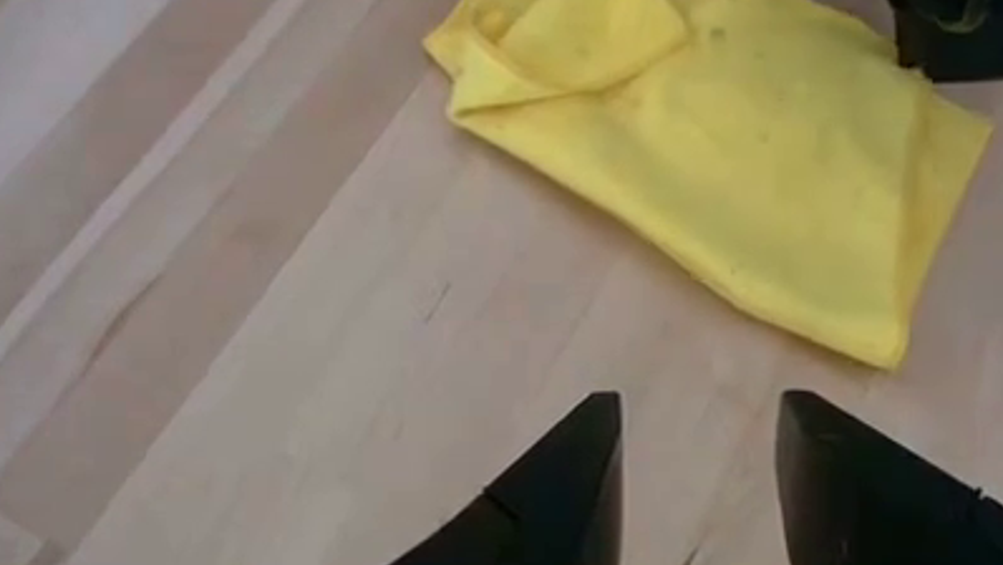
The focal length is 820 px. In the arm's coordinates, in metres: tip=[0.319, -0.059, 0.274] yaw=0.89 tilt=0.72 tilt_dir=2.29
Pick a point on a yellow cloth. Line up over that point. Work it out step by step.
Yellow cloth: pixel (706, 102)
Spot straight below the gripper: (551, 557)
Error right in the picture ≈ 0.077 m
Error up in the picture ≈ 0.237 m
Picture right, in the arm's axes = (cos(yaw), sin(yaw)) = (cos(0.89), sin(0.89)) = (0.629, 0.777)
Picture up, in the arm's axes = (-sin(yaw), cos(yaw)) = (-0.777, 0.629)
Move = error right * picture right + error up * picture up = 0.077 * (0.629, 0.777) + 0.237 * (-0.777, 0.629) = (-0.136, 0.209) m
Target = tip + move = (0.319, -0.059) + (-0.136, 0.209) = (0.183, 0.150) m
Distance to move = sqrt((-0.136)^2 + 0.209^2) = 0.249 m
Lined up before the move (within 0.02 m)? 0.249 >= 0.02, so no
